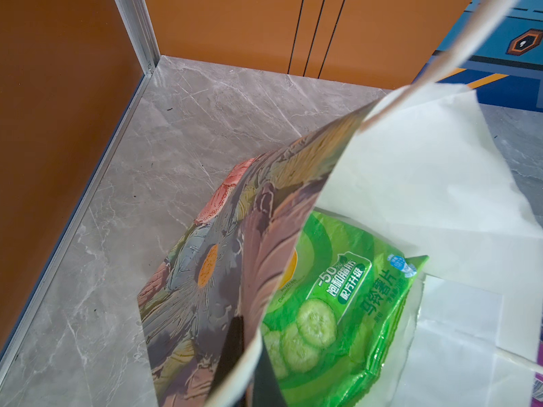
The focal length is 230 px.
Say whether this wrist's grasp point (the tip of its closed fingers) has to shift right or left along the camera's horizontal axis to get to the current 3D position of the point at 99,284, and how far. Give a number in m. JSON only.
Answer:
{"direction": "left", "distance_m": 0.244}

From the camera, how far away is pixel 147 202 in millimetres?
370

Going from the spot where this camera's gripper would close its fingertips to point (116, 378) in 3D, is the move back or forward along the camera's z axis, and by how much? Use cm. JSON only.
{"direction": "forward", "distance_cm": 17.9}

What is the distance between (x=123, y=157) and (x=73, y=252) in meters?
0.17

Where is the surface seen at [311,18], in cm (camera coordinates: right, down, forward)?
(7.6, -34.2, 45.5)

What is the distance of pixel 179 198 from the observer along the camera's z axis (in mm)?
380

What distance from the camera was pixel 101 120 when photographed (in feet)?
1.34

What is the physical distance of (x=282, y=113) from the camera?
48.8 centimetres

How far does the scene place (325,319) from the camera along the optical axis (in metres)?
0.21

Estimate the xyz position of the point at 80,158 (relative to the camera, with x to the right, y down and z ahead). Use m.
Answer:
(-0.341, -0.076, 0.369)

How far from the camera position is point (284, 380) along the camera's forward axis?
0.20 meters

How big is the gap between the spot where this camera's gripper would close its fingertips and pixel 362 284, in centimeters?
15.2

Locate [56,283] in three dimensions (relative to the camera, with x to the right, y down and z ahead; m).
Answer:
(-0.318, 0.111, 0.303)

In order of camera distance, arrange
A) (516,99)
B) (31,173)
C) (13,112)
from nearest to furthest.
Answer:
(13,112) → (31,173) → (516,99)

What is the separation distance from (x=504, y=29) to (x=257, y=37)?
0.45 m

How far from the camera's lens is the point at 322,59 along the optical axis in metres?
0.53

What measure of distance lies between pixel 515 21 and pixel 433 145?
0.53 metres

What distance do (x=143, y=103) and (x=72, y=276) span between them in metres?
0.34

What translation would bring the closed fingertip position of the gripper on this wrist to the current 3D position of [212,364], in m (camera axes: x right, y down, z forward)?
(-0.013, 0.012, -0.004)

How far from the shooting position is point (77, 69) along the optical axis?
0.34 m

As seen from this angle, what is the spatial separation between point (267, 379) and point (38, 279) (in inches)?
17.16

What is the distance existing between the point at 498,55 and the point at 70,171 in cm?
82.6

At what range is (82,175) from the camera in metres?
0.38

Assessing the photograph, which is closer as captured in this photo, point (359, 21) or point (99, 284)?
point (99, 284)

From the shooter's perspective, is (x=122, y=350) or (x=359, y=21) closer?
(x=122, y=350)

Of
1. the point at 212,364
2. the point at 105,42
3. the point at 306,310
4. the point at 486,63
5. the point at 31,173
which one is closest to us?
the point at 212,364

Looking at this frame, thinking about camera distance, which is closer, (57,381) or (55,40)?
(57,381)
